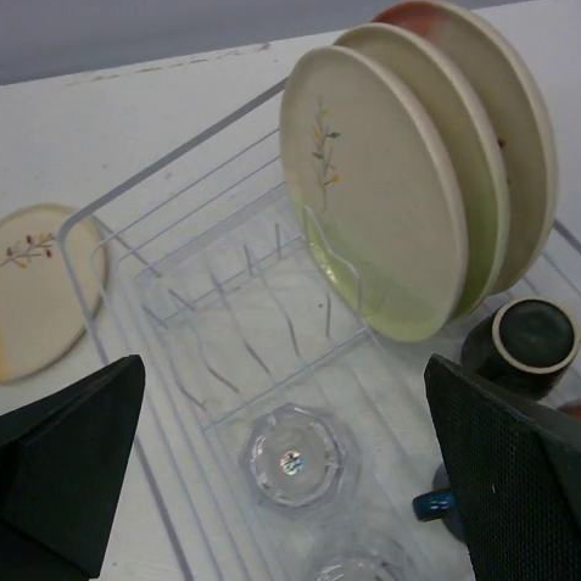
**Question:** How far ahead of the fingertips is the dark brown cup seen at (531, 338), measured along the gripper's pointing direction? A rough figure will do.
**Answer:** 3 inches

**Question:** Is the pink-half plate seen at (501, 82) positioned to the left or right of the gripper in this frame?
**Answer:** Right

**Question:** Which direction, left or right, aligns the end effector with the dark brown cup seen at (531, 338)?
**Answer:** Right

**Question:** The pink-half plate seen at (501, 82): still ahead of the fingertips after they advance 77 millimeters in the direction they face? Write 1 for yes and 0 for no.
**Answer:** 1

